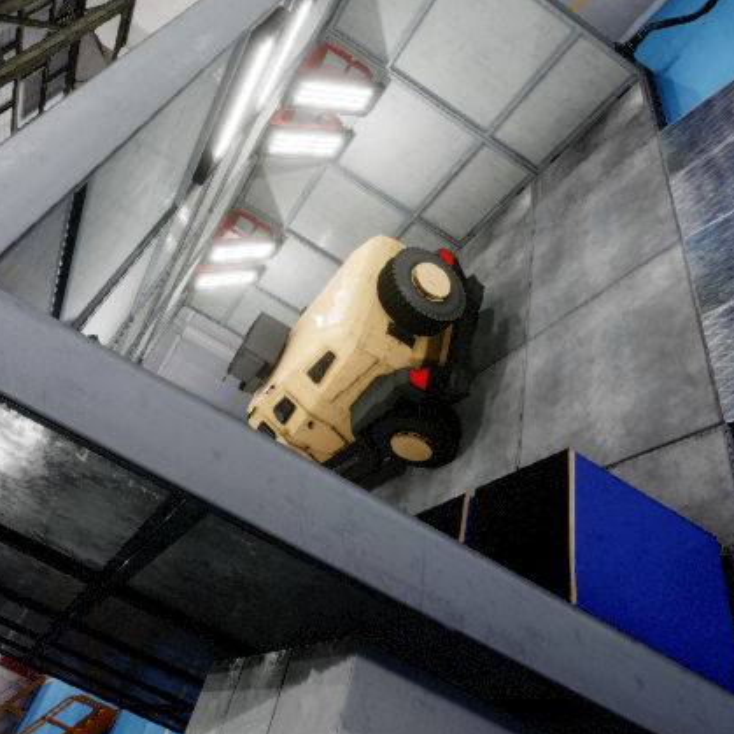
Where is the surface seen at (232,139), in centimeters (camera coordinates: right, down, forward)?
(-131, -222, 511)

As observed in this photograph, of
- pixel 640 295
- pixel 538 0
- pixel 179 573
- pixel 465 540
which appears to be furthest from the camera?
pixel 538 0

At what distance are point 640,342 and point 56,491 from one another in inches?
180

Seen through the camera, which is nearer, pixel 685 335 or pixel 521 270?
pixel 685 335

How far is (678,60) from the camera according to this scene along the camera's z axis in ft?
23.6

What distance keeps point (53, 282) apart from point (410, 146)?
7.33 m

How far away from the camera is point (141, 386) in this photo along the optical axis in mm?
2004

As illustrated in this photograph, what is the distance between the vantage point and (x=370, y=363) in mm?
6212

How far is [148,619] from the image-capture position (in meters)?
4.00

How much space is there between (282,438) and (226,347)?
10.9m

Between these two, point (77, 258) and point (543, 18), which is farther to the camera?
point (543, 18)

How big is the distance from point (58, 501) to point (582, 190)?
6.96 meters

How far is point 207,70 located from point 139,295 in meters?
3.28

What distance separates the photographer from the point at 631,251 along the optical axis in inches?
226

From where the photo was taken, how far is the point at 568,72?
761 centimetres

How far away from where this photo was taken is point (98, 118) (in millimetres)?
2417

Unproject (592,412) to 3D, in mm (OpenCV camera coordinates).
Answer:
(1940, 356, 5134)

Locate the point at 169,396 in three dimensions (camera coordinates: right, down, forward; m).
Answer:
(-0.73, 0.10, 2.04)

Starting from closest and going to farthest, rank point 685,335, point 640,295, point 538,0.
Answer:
point 685,335, point 640,295, point 538,0

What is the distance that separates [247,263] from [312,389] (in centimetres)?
606

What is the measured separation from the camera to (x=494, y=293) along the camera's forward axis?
26.5 ft

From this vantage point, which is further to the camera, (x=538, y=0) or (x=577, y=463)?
(x=538, y=0)

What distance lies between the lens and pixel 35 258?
2.44 metres
